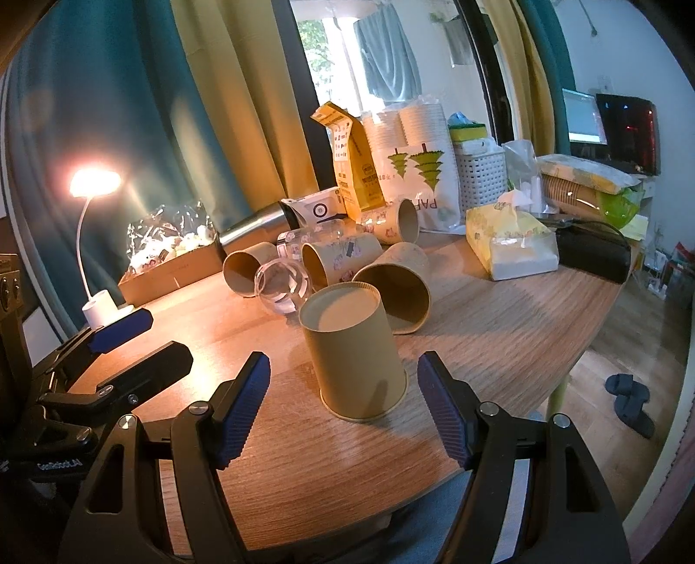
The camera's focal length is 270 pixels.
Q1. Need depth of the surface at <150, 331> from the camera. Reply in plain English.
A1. The distance from the camera to the surface at <150, 331> is 362mm.

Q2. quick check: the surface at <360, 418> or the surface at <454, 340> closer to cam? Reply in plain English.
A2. Between the surface at <360, 418> and the surface at <454, 340>, the lens is nearest to the surface at <360, 418>.

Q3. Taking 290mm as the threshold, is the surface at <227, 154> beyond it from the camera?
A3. Yes.

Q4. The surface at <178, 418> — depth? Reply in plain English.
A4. The surface at <178, 418> appears at a camera distance of 66mm.

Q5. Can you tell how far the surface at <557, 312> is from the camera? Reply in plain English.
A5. The surface at <557, 312> is at a depth of 195mm.

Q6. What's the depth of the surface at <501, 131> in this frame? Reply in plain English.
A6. The camera is separated from the surface at <501, 131> by 851mm.

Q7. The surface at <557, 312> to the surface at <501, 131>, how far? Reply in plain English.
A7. Measured in 3D, the distance from the surface at <557, 312> to the surface at <501, 131> is 1049mm.

